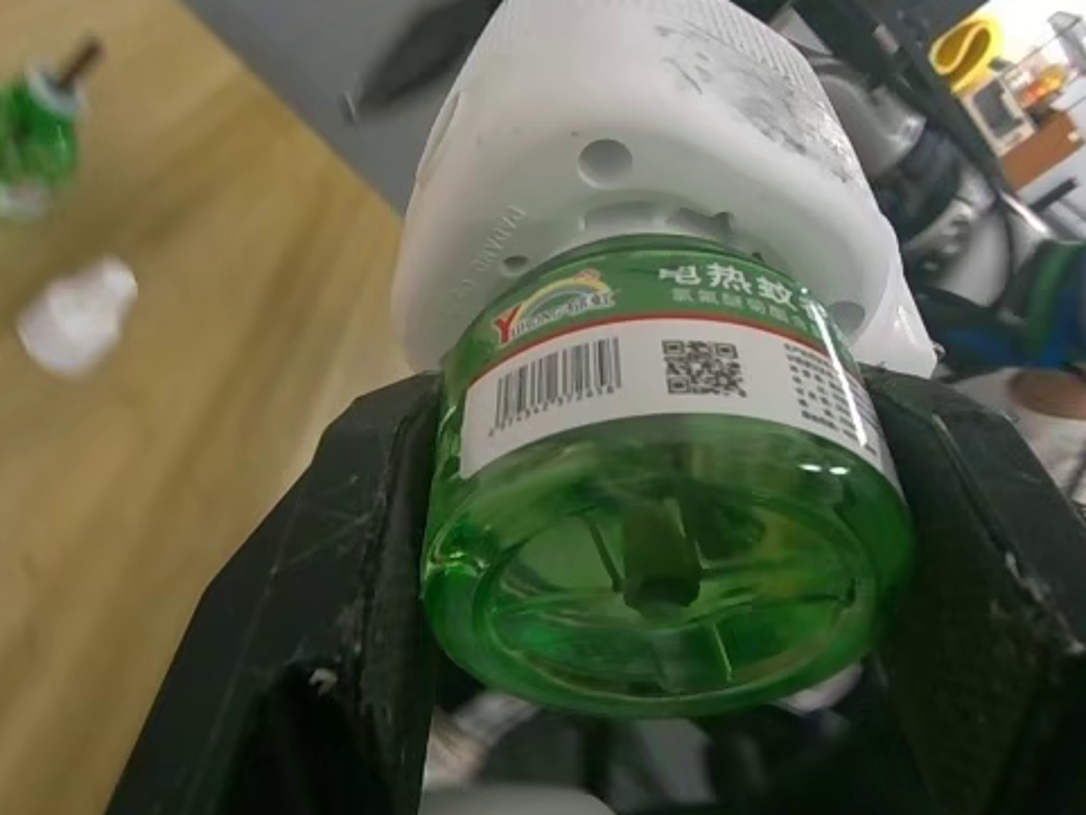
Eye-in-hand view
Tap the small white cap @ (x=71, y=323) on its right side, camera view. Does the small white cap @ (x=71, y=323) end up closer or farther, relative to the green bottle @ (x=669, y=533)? Farther
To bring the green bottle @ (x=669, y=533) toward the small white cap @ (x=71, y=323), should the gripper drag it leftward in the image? Yes
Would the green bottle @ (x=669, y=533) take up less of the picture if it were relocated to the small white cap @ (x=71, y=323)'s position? Yes
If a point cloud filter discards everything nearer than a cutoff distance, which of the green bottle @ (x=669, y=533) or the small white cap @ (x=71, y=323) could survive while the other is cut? The small white cap
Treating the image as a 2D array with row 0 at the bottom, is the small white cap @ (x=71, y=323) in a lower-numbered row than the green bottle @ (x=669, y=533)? No
